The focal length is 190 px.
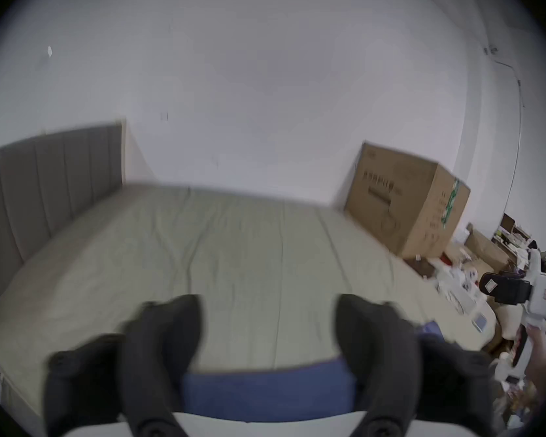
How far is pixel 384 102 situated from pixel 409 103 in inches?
11.55

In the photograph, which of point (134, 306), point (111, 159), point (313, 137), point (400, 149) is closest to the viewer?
point (134, 306)

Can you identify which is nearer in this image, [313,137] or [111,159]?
[111,159]

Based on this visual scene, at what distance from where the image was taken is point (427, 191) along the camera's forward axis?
0.652 meters

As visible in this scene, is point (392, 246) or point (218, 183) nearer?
point (392, 246)

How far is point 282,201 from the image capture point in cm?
112.2

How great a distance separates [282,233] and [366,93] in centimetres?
108.7

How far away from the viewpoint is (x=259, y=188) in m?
1.135

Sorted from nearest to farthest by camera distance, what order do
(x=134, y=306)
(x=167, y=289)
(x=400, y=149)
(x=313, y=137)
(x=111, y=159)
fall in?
(x=134, y=306) → (x=167, y=289) → (x=111, y=159) → (x=313, y=137) → (x=400, y=149)

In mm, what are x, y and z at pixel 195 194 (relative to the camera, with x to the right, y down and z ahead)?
(-416, -128, 943)

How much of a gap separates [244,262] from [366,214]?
86.7 centimetres

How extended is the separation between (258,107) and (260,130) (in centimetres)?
13.0

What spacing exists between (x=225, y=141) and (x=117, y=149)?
639 mm

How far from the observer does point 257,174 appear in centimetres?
109.4

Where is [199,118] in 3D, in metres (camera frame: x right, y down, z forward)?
(-0.402, -0.551, 0.881)

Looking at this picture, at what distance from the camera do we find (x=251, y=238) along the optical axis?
67.3cm

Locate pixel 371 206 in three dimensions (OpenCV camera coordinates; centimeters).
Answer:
(60.0, -7.2, 103.3)

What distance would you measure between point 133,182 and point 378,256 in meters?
1.406

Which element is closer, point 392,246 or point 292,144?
point 392,246

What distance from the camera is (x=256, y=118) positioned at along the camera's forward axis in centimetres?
94.7

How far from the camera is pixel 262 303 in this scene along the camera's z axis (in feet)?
1.384

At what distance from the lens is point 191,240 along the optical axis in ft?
1.898

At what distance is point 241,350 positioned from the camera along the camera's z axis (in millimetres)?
298
